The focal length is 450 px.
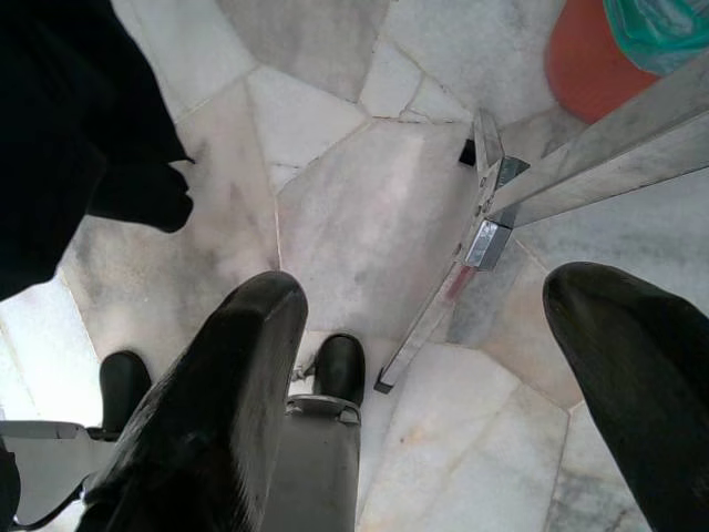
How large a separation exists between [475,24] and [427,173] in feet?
0.742

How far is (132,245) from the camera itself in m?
0.668

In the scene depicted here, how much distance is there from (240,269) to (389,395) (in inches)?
11.28

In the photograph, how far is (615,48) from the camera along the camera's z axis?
1.530 ft

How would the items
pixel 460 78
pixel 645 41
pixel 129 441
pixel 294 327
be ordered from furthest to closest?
pixel 460 78
pixel 645 41
pixel 294 327
pixel 129 441

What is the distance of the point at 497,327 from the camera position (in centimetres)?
65.4

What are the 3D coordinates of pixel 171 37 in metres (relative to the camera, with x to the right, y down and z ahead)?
(-0.277, -0.336, 0.671)

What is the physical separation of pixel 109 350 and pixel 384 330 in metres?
0.415

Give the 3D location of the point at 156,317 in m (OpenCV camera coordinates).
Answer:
(-0.296, 0.085, 0.667)

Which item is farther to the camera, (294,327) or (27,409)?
(27,409)

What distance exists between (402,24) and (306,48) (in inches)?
5.71

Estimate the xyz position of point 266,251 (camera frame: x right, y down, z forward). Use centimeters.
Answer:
(-13.1, -1.4, 66.4)

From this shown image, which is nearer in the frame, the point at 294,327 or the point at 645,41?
the point at 294,327

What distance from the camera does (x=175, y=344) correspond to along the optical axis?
0.666 metres

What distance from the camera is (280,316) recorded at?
82 mm

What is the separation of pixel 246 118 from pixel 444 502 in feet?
2.104

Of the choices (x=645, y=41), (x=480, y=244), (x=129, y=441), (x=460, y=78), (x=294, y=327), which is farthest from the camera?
(x=460, y=78)

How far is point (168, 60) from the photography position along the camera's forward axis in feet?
2.203

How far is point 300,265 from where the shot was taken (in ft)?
2.173

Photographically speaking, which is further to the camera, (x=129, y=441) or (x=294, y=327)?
(x=294, y=327)

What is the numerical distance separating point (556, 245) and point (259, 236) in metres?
0.436

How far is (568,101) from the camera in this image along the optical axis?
0.614 meters

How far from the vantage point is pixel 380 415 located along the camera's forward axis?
657mm
